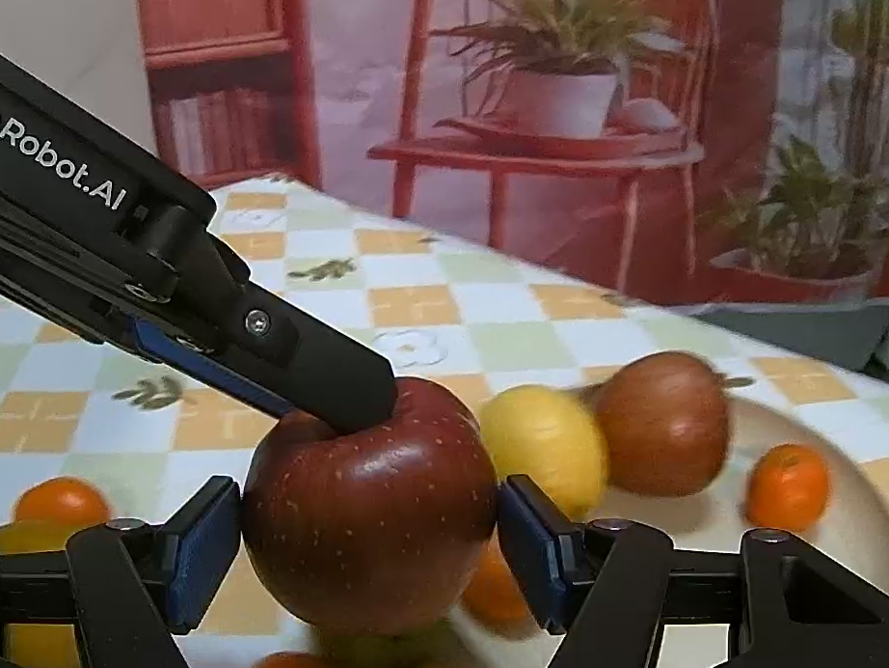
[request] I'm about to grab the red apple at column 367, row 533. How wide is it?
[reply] 5.2 cm
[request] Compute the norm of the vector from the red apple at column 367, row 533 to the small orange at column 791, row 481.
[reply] 21.3 cm
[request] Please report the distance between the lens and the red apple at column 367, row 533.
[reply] 12.8 cm
